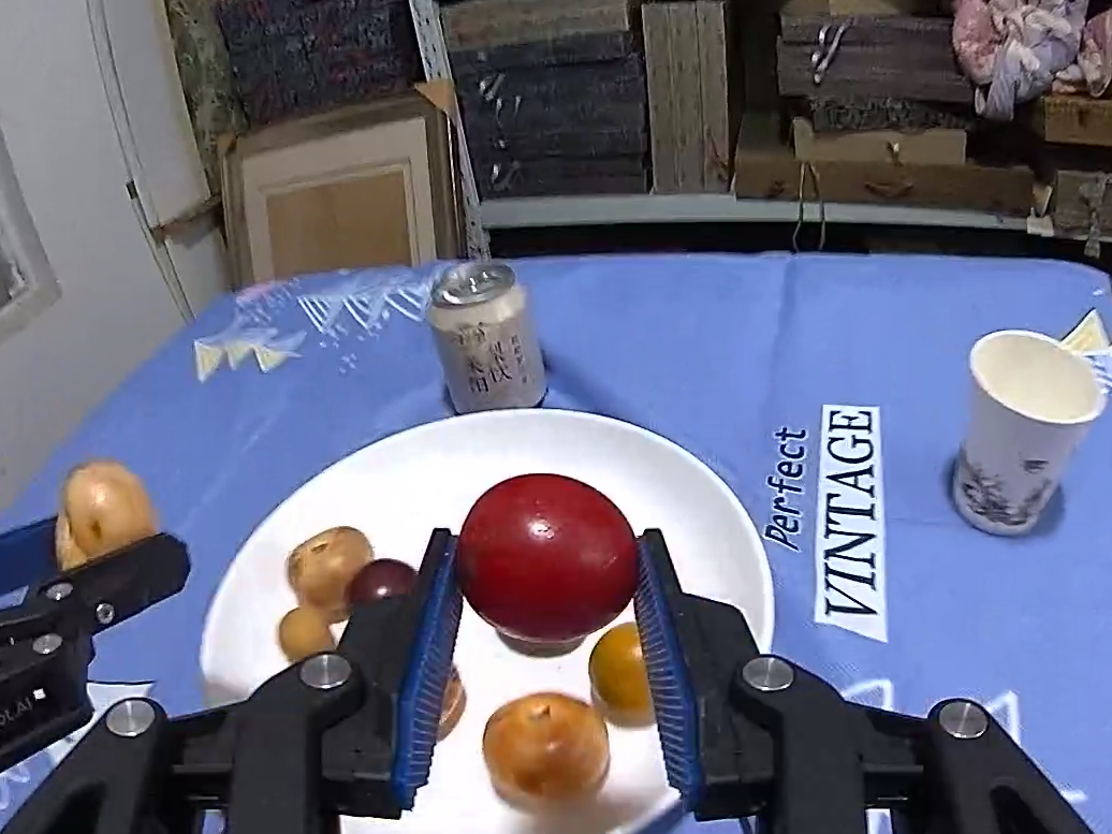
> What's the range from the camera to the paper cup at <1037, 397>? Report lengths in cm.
approx. 25.0 cm
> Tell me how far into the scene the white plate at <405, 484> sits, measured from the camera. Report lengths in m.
approx. 0.362 m
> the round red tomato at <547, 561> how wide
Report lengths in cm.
approx. 3.1 cm
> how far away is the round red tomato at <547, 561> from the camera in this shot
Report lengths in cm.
approx. 10.4 cm
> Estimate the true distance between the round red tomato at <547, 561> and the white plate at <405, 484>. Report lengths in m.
approx. 0.272 m
